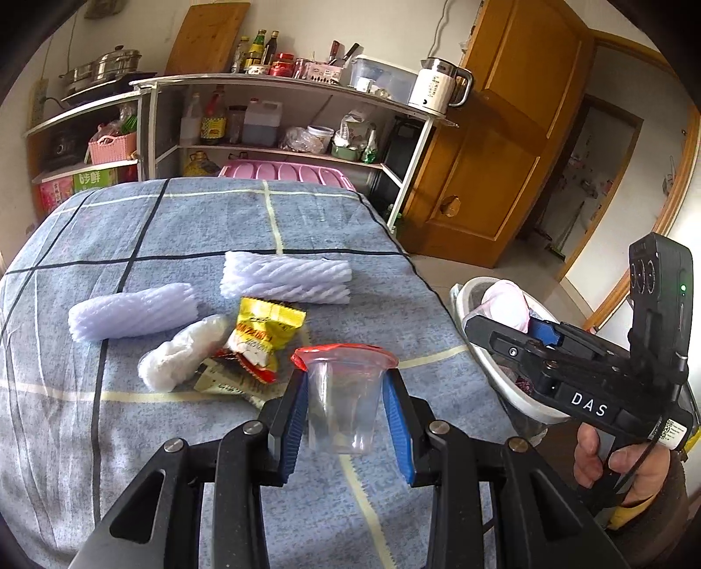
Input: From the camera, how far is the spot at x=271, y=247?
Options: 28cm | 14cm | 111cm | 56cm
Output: 28cm
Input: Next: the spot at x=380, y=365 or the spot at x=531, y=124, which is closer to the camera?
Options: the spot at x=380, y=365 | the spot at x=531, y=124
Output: the spot at x=380, y=365
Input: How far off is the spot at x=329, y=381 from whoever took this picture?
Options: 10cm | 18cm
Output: 10cm
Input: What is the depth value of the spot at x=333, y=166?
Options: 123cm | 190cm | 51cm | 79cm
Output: 123cm
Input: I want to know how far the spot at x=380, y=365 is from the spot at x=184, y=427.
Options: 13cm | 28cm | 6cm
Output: 13cm
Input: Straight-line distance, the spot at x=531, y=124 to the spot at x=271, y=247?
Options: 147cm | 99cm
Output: 147cm
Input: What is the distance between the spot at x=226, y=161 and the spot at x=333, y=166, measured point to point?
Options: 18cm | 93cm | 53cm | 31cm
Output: 53cm
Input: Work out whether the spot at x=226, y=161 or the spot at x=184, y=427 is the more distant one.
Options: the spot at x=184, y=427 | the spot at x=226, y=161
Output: the spot at x=226, y=161
